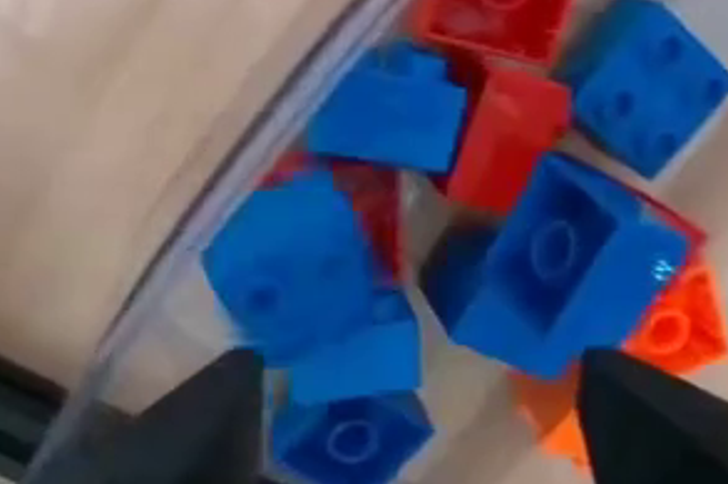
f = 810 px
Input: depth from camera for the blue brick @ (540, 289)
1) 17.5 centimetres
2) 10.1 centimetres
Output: 1) 17.5 centimetres
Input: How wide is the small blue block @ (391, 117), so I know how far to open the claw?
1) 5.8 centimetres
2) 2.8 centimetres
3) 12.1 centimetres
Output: 2) 2.8 centimetres
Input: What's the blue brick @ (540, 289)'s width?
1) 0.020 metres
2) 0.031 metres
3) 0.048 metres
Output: 3) 0.048 metres
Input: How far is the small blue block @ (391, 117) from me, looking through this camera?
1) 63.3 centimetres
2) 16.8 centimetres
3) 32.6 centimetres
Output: 2) 16.8 centimetres
